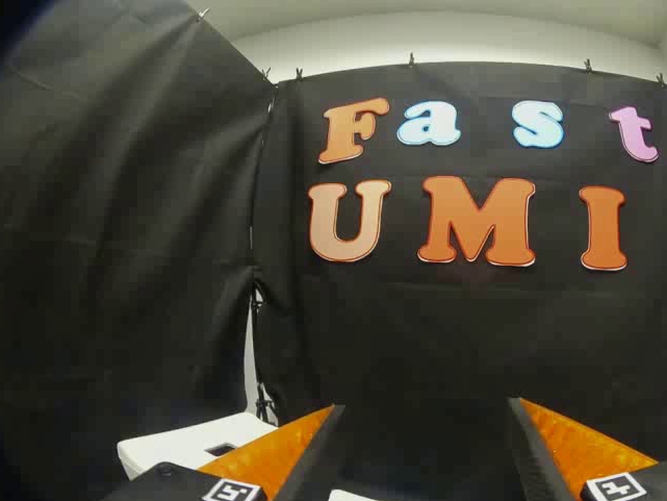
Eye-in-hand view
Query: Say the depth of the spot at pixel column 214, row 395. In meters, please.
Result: 1.197 m
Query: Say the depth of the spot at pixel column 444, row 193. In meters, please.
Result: 1.074 m
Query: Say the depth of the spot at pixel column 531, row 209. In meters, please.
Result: 0.943 m
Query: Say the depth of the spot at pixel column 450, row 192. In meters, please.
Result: 1.067 m
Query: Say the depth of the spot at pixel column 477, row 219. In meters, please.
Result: 1.010 m
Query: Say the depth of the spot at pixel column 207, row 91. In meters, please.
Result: 1.213 m
